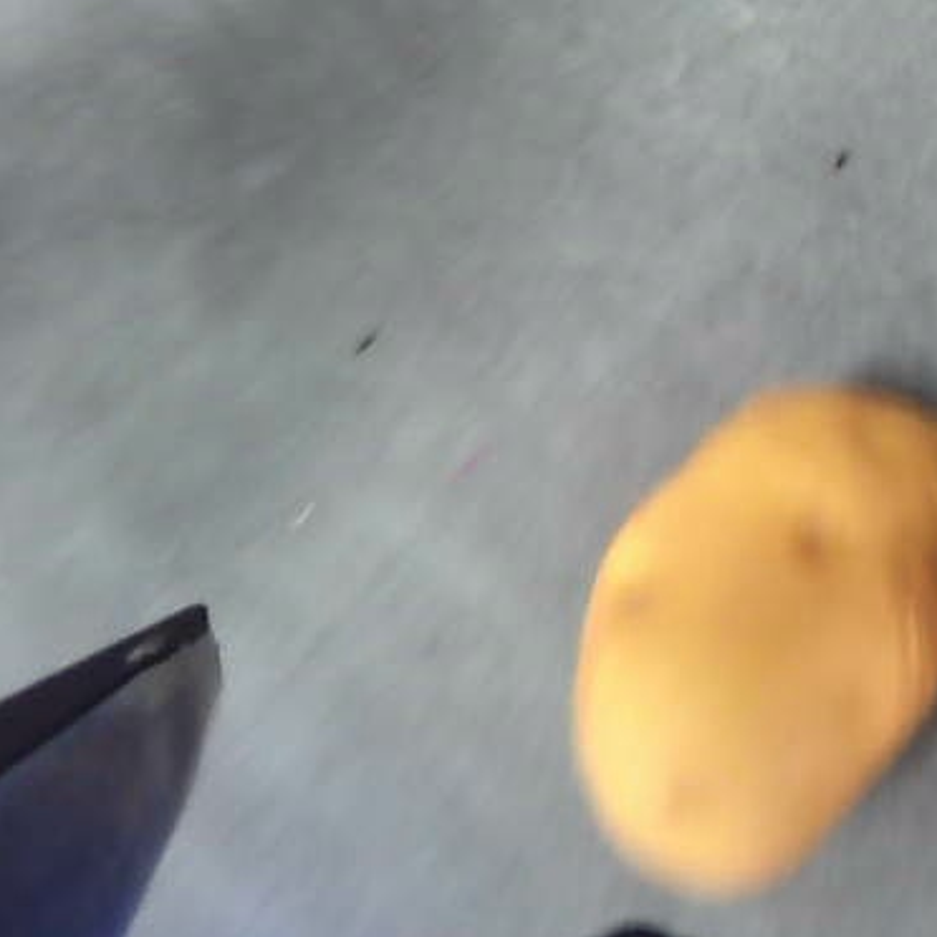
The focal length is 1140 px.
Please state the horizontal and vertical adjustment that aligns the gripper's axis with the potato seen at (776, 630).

Right 2.6cm, down 2.8cm.

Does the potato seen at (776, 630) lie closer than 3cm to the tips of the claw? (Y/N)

N.

